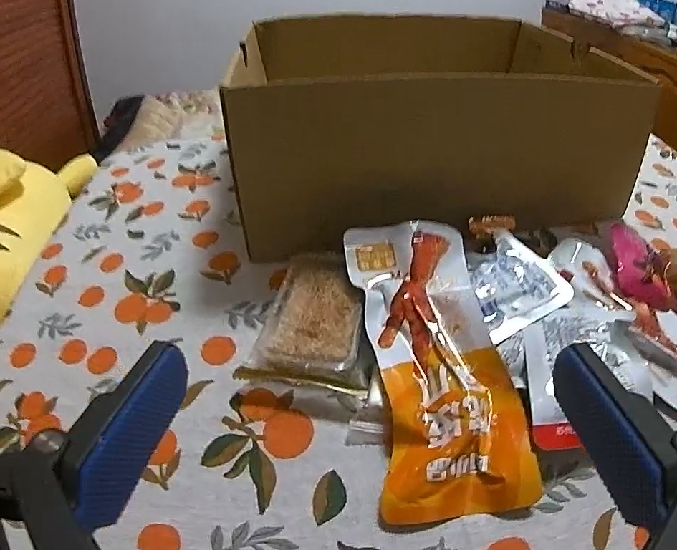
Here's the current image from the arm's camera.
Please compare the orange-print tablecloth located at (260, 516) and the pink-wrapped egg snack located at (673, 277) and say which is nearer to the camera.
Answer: The orange-print tablecloth.
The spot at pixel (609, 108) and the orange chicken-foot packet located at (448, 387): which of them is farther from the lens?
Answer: The spot at pixel (609, 108).
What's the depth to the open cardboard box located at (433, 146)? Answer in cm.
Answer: Around 26.5 centimetres.
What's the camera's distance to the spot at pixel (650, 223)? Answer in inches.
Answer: Around 12.4 inches.
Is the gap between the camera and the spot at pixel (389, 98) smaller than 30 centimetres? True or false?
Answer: True.
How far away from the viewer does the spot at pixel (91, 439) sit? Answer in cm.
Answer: Around 7.1 centimetres.
